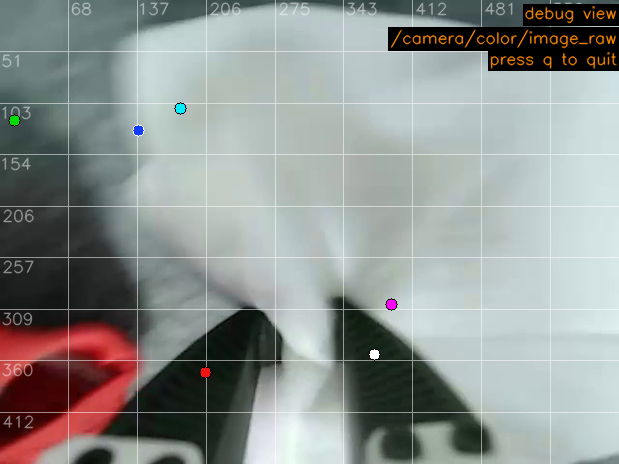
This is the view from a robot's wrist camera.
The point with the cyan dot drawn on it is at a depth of 9 centimeters.
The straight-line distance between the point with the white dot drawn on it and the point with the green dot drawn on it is 9 centimeters.
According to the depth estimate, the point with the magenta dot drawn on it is 12 centimeters from the camera.
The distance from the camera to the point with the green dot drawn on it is 8 centimeters.
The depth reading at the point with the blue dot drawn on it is 9 centimeters.
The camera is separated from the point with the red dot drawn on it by 10 centimeters.
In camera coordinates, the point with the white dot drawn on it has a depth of 10 centimeters.
